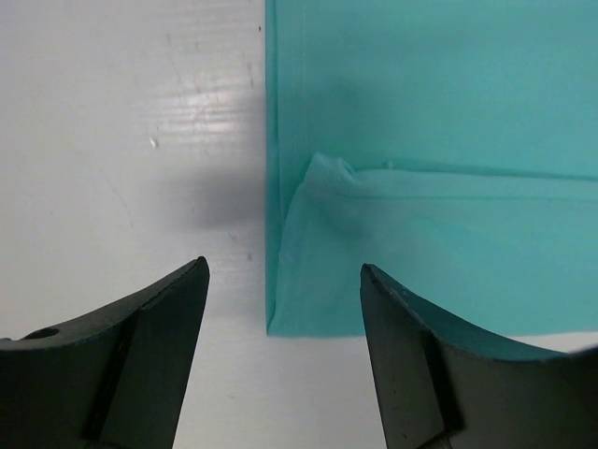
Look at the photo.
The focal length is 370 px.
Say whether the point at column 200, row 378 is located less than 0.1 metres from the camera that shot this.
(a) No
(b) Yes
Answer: a
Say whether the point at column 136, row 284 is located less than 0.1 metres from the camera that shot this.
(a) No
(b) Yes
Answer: a
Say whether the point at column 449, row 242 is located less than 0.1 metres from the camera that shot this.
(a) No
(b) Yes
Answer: a
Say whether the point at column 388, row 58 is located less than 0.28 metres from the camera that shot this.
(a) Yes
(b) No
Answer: a
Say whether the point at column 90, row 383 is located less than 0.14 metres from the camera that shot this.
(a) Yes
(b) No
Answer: a
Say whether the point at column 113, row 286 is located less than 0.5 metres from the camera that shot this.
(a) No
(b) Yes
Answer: b
